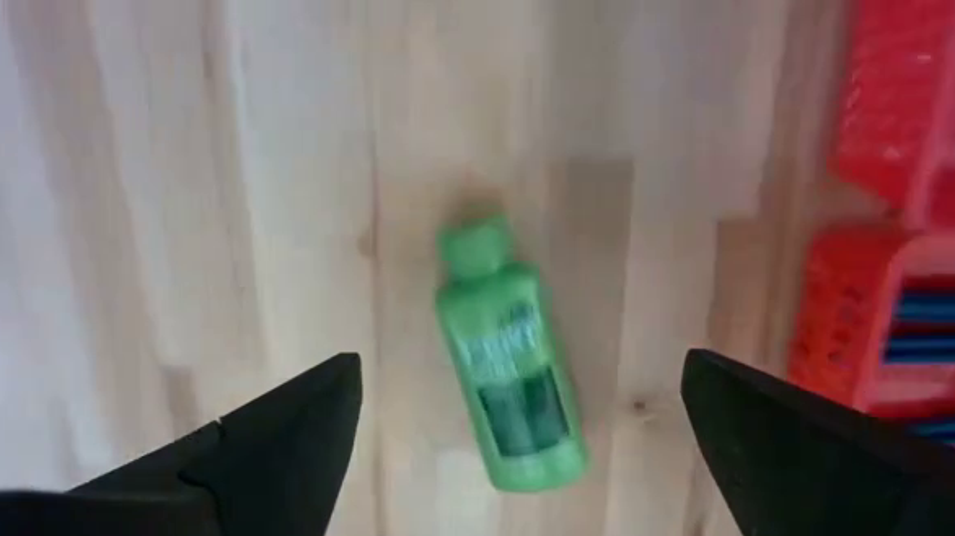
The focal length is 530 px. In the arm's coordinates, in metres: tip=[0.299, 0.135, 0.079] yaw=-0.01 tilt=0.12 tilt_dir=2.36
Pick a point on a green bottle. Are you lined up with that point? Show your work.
Green bottle: pixel (512, 383)
Where the gripper would land: (536, 300)
Gap right in the picture ≈ -0.007 m
Gap up in the picture ≈ -0.028 m
Picture right, in the arm's axes = (cos(yaw), sin(yaw)) = (cos(-0.01), sin(-0.01)) = (1.000, -0.010)
Picture up, in the arm's axes = (-sin(yaw), cos(yaw)) = (0.010, 1.000)
Move = gap right × picture right + gap up × picture up = -0.007 × (1.000, -0.010) + (-0.028) × (0.010, 1.000) = (-0.007, -0.028) m
Target = tip + move = (0.299, 0.135) + (-0.007, -0.028) = (0.292, 0.107) m
Distance to move = √((-0.007)² + (-0.028)²) = 0.029 m
Lined up (within 0.02 m)? 0.029 ≥ 0.02, so no
